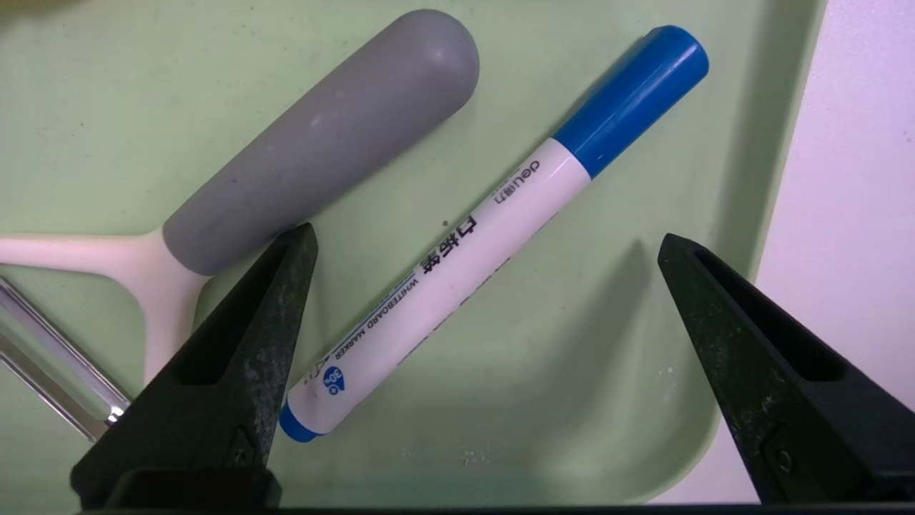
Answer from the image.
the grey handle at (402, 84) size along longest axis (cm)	9.0
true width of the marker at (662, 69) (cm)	1.5
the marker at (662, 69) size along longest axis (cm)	14.7
